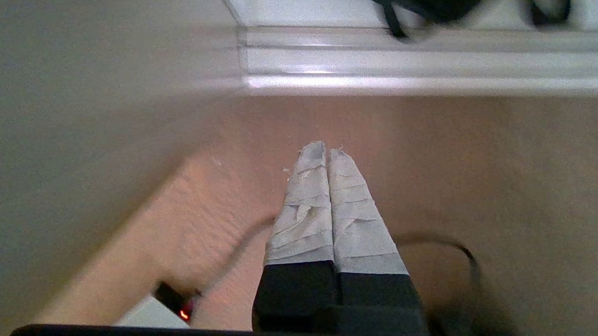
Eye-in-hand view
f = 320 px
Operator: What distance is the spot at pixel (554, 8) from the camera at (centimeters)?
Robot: about 53.6 cm
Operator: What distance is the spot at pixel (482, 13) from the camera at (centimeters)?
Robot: about 53.0 cm
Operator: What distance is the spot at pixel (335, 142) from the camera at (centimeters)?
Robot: about 61.3 cm
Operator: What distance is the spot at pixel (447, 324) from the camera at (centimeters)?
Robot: about 70.5 cm
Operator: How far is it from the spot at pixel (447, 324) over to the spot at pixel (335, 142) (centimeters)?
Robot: about 47.5 cm
